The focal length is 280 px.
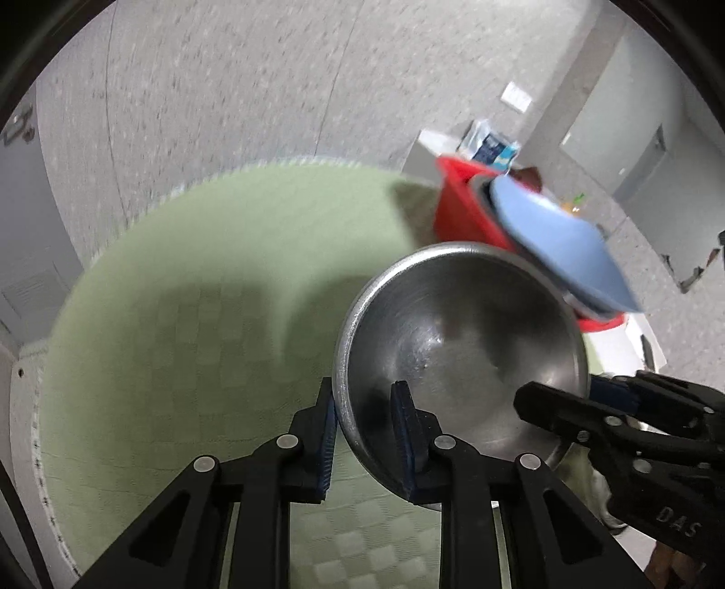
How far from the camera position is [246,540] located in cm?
4.1

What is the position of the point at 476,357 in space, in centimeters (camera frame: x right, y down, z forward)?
(6.9, 2.6, 16.1)

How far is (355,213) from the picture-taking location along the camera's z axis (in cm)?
33.2

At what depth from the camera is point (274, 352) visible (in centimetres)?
21.0

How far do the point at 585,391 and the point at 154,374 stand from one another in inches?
11.65

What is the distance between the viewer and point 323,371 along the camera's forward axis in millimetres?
215

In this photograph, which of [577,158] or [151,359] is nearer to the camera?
[151,359]

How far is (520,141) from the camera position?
1167mm

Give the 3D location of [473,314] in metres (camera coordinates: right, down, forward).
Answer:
(0.066, -0.001, 0.160)

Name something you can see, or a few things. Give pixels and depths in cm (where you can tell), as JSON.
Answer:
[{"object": "shiny steel bowl", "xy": [453, 340], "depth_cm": 16.5}, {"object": "round green mat", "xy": [181, 317], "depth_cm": 20.0}, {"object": "blue dish", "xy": [557, 244]}, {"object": "red basin", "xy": [458, 212], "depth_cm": 28.2}]

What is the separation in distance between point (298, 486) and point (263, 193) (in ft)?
1.095

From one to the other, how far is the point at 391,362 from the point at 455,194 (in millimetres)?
214

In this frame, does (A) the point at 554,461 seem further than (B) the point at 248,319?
No

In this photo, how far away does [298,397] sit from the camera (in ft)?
0.651

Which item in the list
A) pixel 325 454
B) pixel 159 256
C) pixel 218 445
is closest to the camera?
pixel 325 454

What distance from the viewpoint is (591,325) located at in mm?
219

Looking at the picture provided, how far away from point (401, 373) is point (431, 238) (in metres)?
0.244

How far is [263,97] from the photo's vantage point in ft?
2.087
